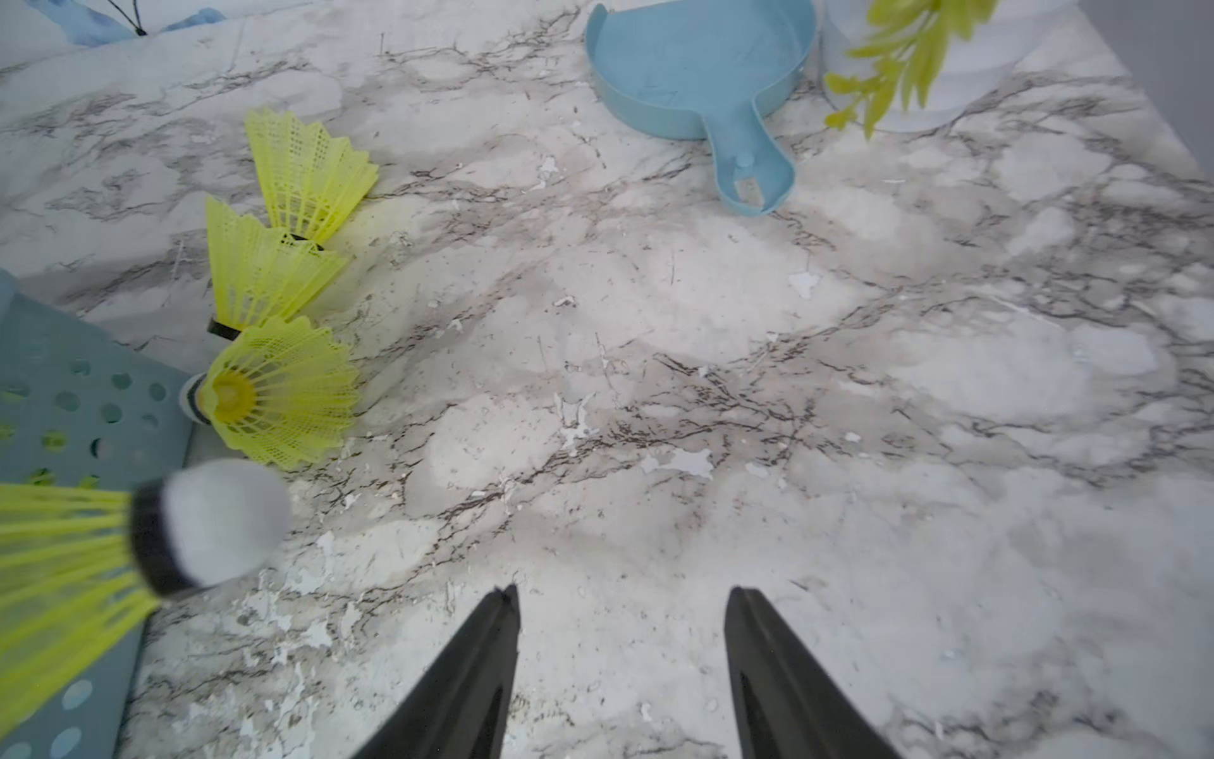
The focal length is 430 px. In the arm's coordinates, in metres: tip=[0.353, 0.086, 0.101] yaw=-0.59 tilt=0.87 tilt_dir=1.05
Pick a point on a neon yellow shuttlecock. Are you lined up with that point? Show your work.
Neon yellow shuttlecock: at (313, 175)
Going straight down, the gripper lands at: (631, 598)
Offset right in the picture ≈ -0.167 m
Offset up in the picture ≈ 0.192 m
Picture right, in the arm's axes = (cos(yaw), sin(yaw)) = (cos(-0.59), sin(-0.59)) = (0.831, -0.556)
Picture up, in the arm's axes = (-sin(yaw), cos(yaw)) = (0.556, 0.831)
Move = offset right × picture right + offset up × picture up = -0.167 × (0.831, -0.556) + 0.192 × (0.556, 0.831) = (-0.032, 0.252) m
Goal = tip + move = (0.353, 0.086) + (-0.032, 0.252) = (0.321, 0.338) m
Distance to move = √((-0.032)² + 0.252²) = 0.254 m
Lined up (within 0.02 m)? 0.254 ≥ 0.02, so no
